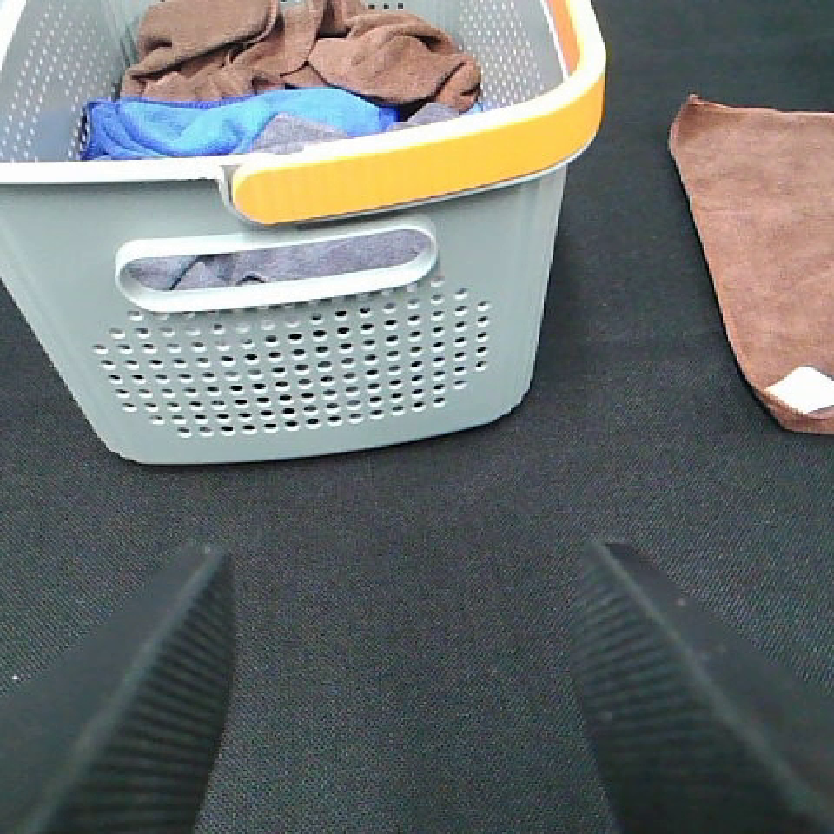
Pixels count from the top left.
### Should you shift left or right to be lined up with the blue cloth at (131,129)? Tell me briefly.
The lateral correction needed for the blue cloth at (131,129) is to the left.

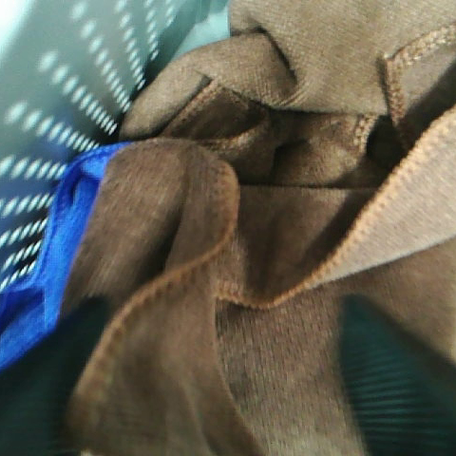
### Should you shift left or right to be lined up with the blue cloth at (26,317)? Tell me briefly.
The lateral correction needed for the blue cloth at (26,317) is to the left.

